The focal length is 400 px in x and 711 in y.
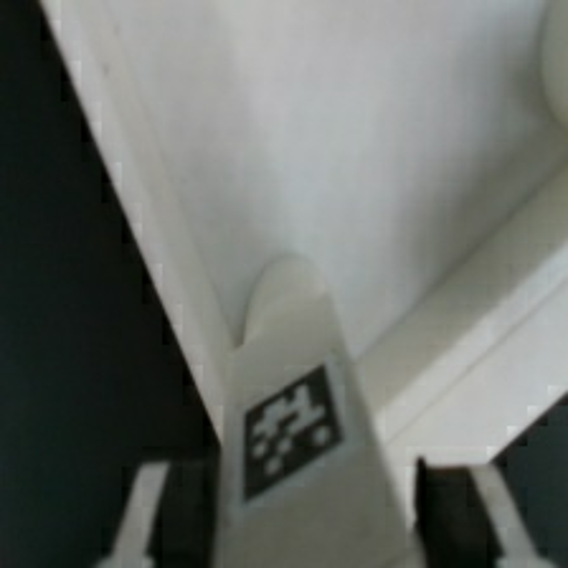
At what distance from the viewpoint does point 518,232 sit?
137 mm

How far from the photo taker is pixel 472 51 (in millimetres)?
136

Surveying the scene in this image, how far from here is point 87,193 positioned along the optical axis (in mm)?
140

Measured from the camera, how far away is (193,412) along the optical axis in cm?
15.5

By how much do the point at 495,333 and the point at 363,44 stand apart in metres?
0.067

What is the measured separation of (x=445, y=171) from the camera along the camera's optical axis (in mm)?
142

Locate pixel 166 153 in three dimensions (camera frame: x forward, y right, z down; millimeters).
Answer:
(137, -42, -24)

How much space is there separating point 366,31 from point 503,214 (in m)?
0.062

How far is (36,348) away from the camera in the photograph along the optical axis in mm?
149

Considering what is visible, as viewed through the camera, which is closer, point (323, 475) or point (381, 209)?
point (323, 475)

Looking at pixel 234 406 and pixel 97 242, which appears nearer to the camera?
pixel 234 406

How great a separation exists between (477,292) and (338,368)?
68mm

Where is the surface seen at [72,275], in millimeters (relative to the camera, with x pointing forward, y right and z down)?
(144, -77, -1)

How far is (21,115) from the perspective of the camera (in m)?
0.134

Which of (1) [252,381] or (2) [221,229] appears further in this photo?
(2) [221,229]

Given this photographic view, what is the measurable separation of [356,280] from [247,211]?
0.140 feet

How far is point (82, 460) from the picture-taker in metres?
0.157

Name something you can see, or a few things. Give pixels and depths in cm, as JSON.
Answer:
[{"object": "tabletop", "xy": [254, 140], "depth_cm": 13.8}, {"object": "leg", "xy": [300, 406], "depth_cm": 8.9}]
